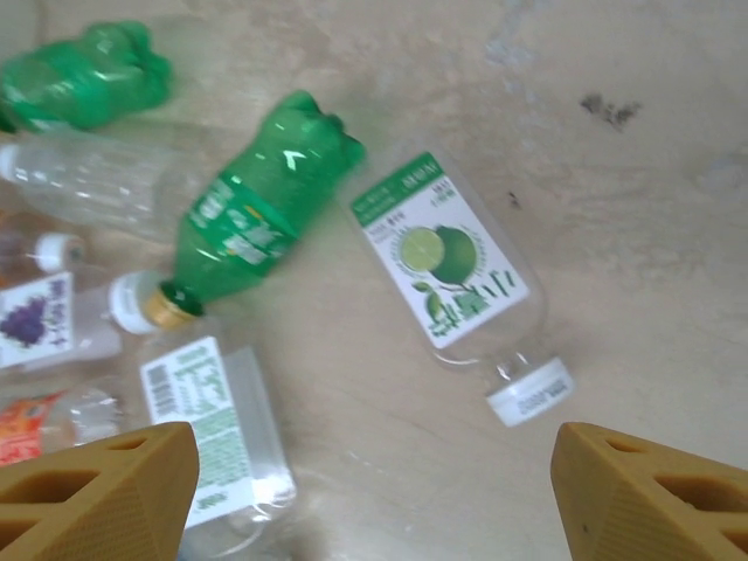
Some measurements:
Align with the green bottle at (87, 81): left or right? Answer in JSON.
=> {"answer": "left"}
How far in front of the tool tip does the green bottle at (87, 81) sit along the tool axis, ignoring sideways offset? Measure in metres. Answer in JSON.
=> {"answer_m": 0.281}
